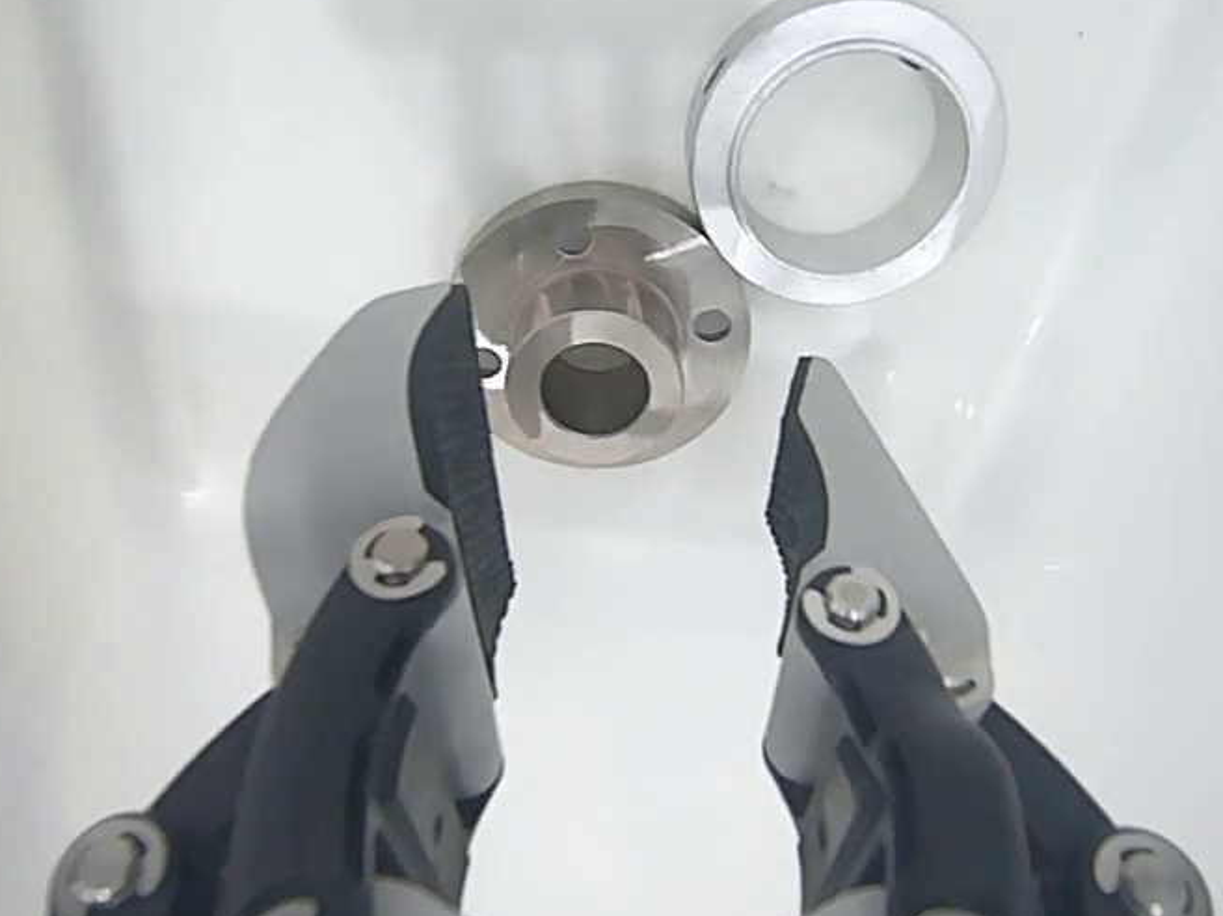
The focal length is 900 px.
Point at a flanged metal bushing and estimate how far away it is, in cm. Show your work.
Position in the image: (611, 323)
Edges: (582, 184), (637, 463)
Apparent span = √((637 − 582)² + (463 − 184)²) = 284 px
True span ≈ 4.8 cm
Depth = focal length × true span ÷ apparent span = 900 × 4.8 ÷ 284 = 15.2 cm
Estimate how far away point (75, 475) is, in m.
0.183
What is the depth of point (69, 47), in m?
0.139
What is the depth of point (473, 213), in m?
0.156
